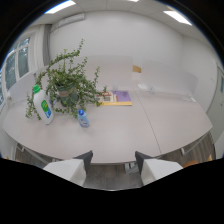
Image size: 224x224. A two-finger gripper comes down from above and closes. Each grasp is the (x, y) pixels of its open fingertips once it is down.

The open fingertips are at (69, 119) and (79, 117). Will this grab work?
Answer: No

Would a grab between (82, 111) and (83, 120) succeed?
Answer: Yes

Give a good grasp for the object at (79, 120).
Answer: [[75, 118], [88, 112]]

